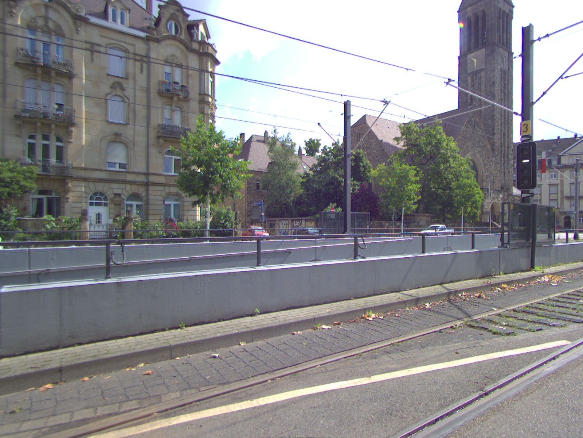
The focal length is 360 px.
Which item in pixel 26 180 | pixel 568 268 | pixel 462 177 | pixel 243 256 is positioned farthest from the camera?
pixel 462 177

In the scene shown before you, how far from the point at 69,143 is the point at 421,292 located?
28.3 metres

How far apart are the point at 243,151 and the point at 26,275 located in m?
50.2

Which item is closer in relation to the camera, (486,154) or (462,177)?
(462,177)

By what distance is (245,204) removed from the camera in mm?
54624

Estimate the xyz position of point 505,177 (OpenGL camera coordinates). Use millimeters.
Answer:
(40261, 7487, -65499)

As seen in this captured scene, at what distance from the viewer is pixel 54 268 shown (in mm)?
10579

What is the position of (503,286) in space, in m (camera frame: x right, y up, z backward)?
(4.82, -1.48, -7.95)

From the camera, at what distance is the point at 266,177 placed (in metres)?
51.5

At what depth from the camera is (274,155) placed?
172 ft

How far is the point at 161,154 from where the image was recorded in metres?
30.7

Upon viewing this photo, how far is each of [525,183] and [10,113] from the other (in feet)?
99.6

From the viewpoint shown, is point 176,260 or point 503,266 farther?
point 176,260

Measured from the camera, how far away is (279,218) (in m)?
47.3

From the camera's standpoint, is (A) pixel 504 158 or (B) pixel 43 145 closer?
(B) pixel 43 145

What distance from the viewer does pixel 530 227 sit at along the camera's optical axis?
10.1m

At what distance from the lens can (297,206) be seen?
5996 centimetres

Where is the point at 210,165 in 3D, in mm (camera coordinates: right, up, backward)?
(-4714, 2969, -21141)

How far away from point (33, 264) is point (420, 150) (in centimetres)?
3919

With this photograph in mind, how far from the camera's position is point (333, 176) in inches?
1699

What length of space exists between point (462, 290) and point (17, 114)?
29187 millimetres

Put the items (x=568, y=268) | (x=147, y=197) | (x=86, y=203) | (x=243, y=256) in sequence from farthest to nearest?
(x=147, y=197) → (x=86, y=203) → (x=243, y=256) → (x=568, y=268)

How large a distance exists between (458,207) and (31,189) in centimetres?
4043
